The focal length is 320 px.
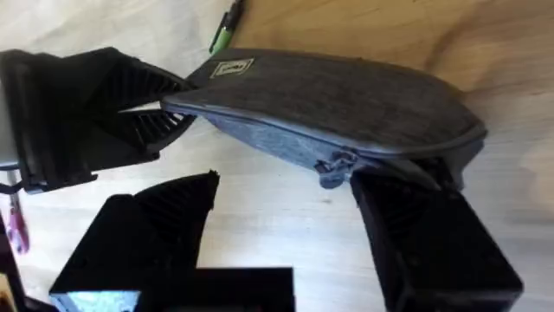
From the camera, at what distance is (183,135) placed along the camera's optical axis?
0.38m

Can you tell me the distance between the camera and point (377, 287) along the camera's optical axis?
0.28 m

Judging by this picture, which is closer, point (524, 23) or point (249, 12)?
point (524, 23)

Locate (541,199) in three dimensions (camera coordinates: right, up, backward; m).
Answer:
(0.175, -0.032, -0.212)

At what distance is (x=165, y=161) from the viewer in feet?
1.33

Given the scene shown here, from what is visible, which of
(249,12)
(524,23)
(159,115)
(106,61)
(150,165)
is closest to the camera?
(524,23)

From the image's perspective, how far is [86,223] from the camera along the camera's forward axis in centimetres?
53.7

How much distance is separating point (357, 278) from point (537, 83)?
0.21m

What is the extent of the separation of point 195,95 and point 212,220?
0.673 feet

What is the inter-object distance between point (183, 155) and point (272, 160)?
128 mm

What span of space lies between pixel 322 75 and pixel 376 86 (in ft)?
0.12

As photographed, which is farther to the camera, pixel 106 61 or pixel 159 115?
pixel 159 115

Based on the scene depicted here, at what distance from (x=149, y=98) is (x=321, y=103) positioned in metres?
0.14

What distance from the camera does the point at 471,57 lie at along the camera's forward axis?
0.22 m

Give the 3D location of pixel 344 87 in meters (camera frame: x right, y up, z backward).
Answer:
(0.041, 0.040, -0.201)

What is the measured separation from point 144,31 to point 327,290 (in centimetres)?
35.7

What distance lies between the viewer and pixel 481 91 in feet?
0.71

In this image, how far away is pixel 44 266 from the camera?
65.7 centimetres

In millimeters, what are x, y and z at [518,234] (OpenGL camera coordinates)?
(167, -58, -222)

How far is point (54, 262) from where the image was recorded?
62.9cm

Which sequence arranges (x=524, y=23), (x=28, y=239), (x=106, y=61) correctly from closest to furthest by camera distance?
(x=524, y=23) → (x=106, y=61) → (x=28, y=239)

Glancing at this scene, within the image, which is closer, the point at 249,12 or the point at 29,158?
the point at 29,158

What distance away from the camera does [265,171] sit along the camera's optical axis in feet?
1.07
